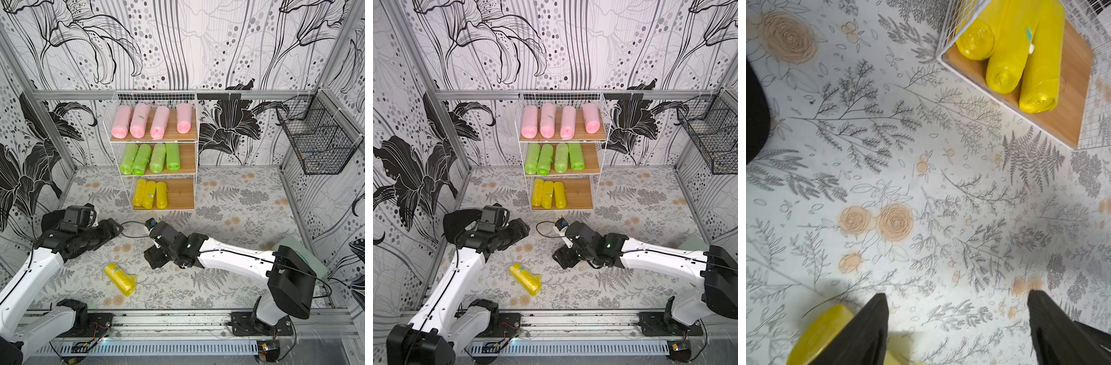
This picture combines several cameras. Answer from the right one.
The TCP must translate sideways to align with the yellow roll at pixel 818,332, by 0.11 m to the left.
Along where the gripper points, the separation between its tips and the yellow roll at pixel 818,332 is 0.03 m.
